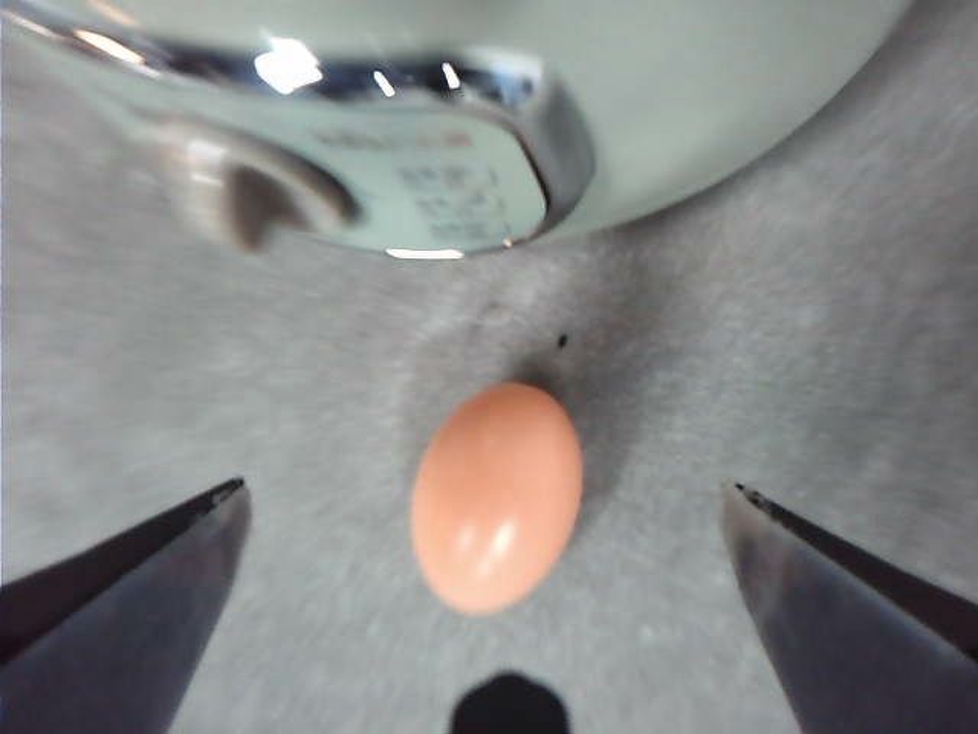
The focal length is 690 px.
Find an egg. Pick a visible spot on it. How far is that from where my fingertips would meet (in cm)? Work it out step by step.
Where the fingertips would meet: at (500, 498), depth: about 13.4 cm
Egg: at (495, 493), depth: about 16.8 cm
Forward = object depth - fingertip depth = 16.8 - 13.4 = 3.4 cm
Right of the fingertips: about -0.1 cm
Down from the fingertips: about 0.5 cm
Distance = sqrt(forward^2 + right^2 + down^2) = sqrt(3.4^2 + (-0.1)^2 + 0.5^2) = 3.4 cm
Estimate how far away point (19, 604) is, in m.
0.081
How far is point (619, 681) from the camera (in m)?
0.191
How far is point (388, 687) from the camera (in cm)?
20.1
